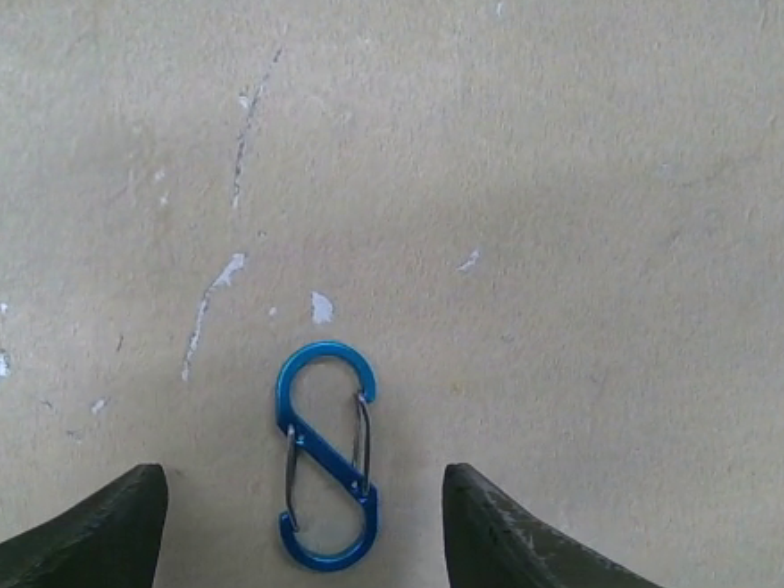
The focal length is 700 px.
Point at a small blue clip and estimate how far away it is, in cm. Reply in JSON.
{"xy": [302, 436], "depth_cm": 15.5}
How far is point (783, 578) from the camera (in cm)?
18.4
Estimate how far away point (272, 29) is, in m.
0.152
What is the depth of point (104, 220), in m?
0.149
